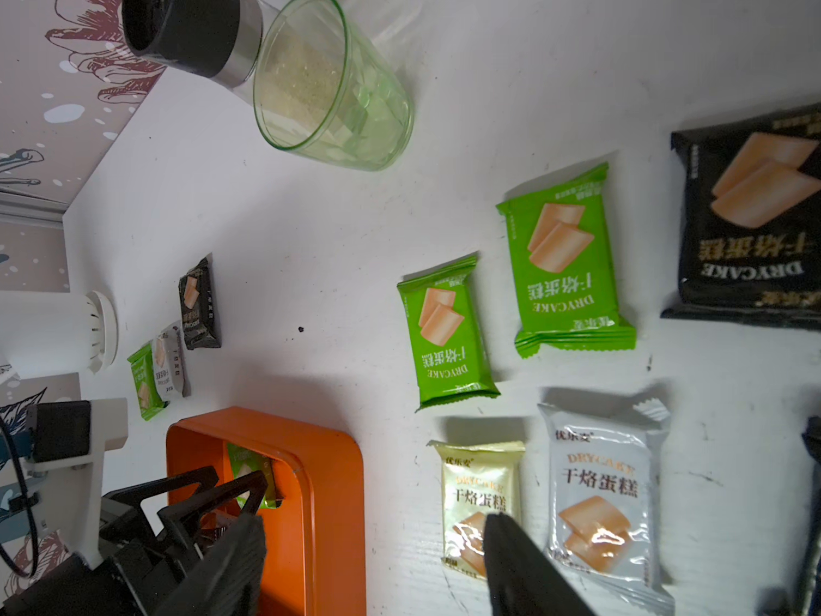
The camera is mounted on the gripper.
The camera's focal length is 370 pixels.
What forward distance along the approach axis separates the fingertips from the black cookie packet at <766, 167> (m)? About 0.086 m
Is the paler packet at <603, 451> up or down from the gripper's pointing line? Down
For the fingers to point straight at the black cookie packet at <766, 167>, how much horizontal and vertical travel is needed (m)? Right by 0.148 m, then up by 0.076 m
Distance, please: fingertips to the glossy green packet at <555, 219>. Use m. About 0.160 m
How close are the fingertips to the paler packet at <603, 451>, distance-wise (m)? About 0.134 m
